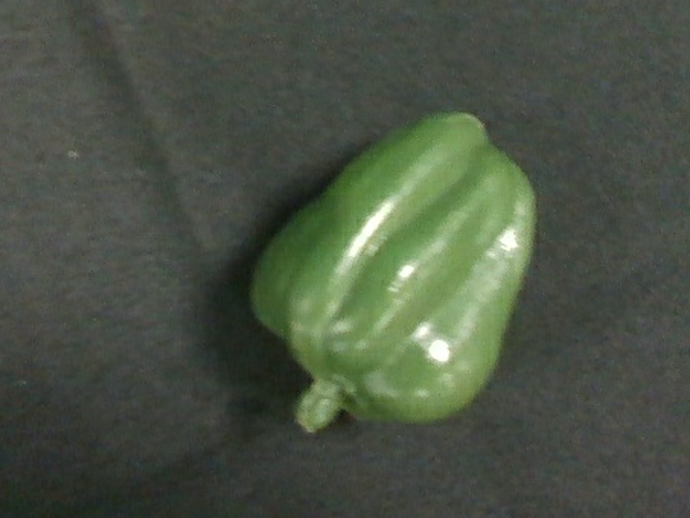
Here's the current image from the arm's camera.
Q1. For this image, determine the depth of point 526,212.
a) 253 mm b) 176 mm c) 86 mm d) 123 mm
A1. b

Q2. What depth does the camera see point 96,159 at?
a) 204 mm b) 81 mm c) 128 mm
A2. a

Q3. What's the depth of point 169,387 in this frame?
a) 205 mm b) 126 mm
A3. a

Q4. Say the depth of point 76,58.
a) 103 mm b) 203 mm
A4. b

